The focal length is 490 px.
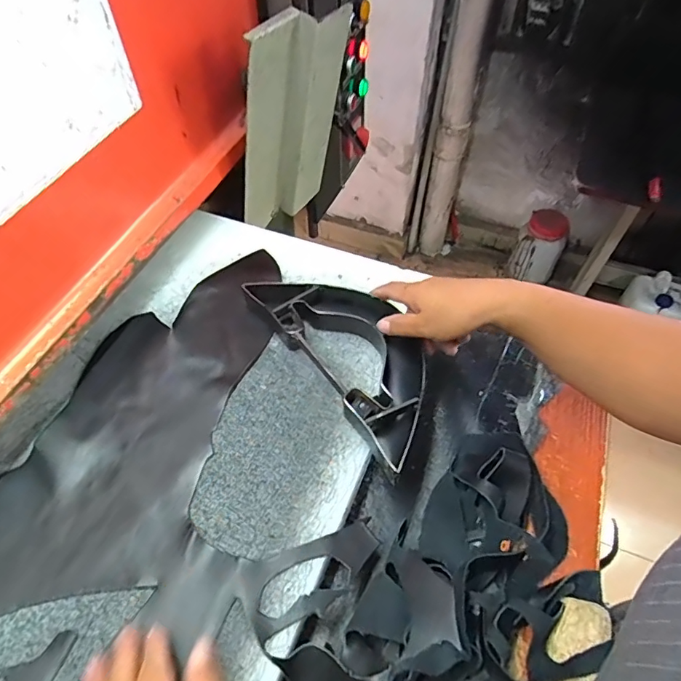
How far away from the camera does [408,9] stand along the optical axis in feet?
4.29

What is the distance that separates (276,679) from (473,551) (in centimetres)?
18.6

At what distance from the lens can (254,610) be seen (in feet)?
1.25

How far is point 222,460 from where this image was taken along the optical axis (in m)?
0.46

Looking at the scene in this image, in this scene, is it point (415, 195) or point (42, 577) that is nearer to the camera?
point (42, 577)

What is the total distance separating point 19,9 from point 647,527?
1.71 metres

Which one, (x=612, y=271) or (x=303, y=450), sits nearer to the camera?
(x=303, y=450)

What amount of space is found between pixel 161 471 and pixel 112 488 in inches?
1.71

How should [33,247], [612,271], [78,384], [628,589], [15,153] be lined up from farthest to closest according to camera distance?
1. [612,271]
2. [628,589]
3. [33,247]
4. [78,384]
5. [15,153]

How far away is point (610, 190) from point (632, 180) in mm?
51

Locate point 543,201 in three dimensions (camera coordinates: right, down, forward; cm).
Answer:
(77.3, -52.7, 186.6)

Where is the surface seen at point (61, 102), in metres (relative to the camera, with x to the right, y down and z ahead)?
(-0.233, -0.198, 0.419)

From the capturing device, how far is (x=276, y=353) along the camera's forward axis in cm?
53.2

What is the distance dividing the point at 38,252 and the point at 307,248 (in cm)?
32.0

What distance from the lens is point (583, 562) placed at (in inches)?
16.49

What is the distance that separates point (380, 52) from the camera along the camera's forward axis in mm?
1432

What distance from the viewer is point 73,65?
1.380 ft

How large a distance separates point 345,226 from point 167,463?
5.747ft

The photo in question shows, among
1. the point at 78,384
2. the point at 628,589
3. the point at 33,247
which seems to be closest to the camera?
the point at 78,384

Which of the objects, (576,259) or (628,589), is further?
(576,259)

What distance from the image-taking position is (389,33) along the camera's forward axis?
4.519 ft

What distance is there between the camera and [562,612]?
37.4 cm

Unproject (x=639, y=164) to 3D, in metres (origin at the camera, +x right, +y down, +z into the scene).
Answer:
(0.710, -0.417, 1.166)
